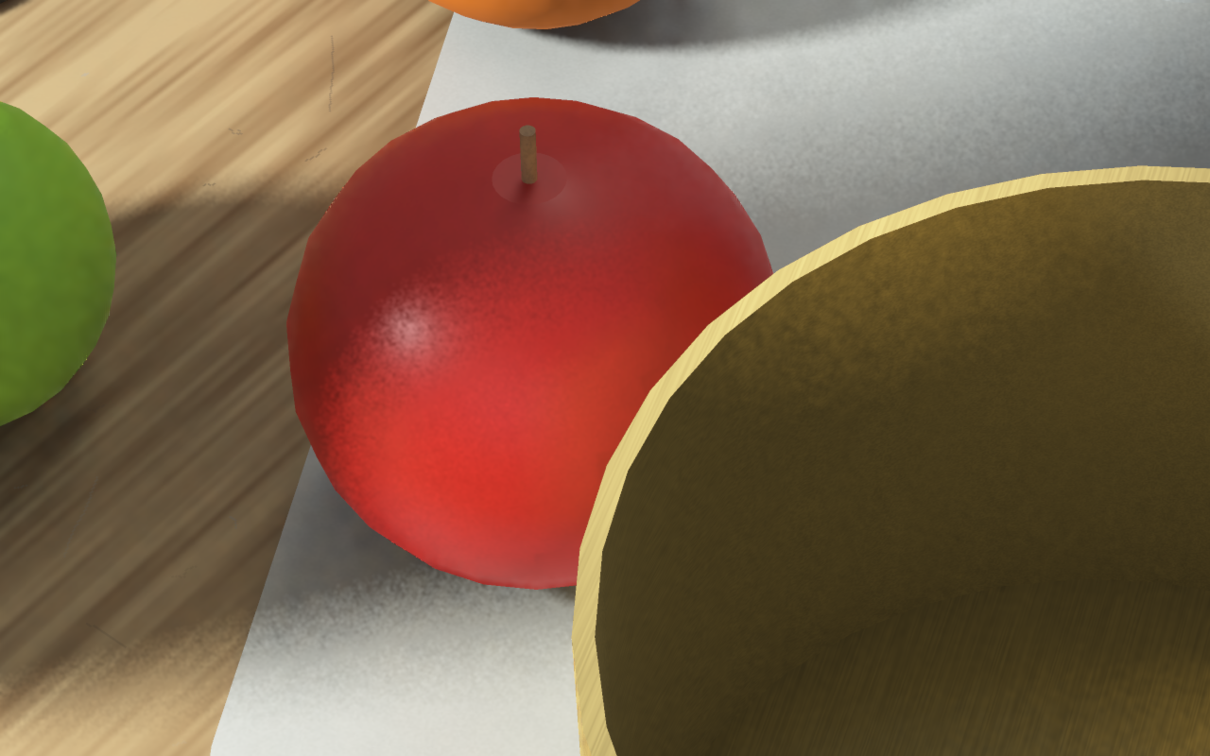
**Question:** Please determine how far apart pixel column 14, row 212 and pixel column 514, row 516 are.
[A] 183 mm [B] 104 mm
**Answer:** [B]

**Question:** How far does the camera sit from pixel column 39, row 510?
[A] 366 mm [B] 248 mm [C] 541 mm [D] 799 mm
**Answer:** [C]

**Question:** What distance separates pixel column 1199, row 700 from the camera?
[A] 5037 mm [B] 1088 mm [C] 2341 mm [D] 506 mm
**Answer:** [D]

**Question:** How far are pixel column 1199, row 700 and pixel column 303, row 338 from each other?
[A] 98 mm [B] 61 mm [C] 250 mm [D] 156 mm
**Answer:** [D]

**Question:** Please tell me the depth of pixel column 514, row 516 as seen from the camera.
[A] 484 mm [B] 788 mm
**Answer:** [A]

